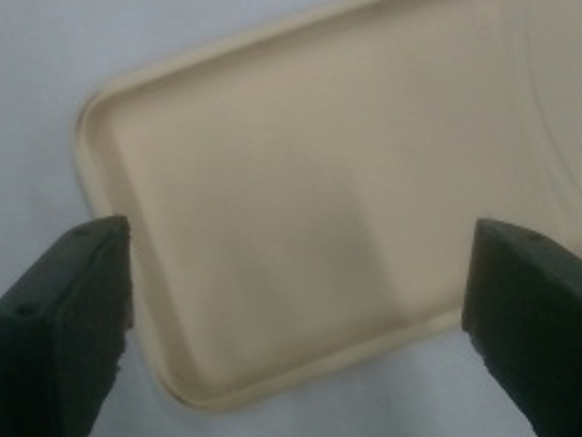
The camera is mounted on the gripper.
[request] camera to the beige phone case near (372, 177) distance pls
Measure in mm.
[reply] ~140 mm
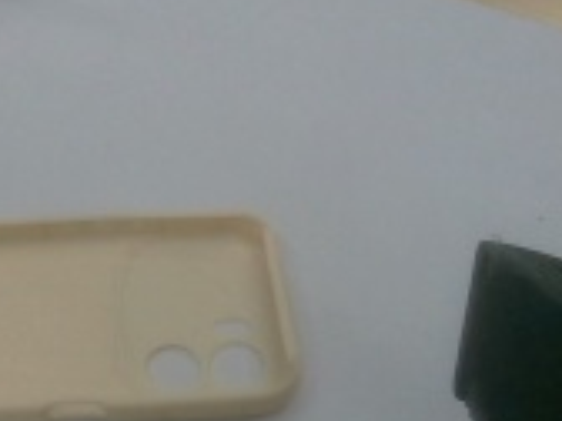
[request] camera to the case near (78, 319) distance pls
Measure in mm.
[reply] ~242 mm
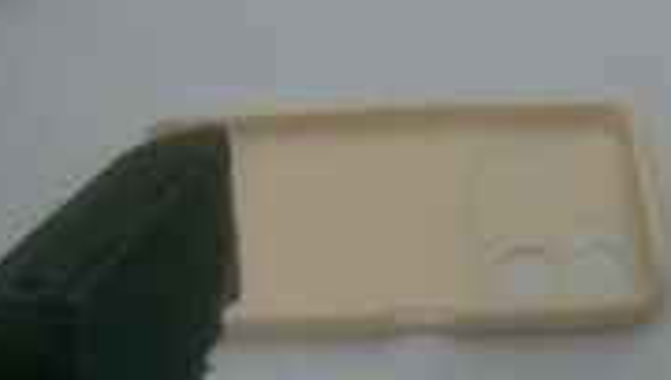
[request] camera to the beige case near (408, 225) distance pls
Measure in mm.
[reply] ~254 mm
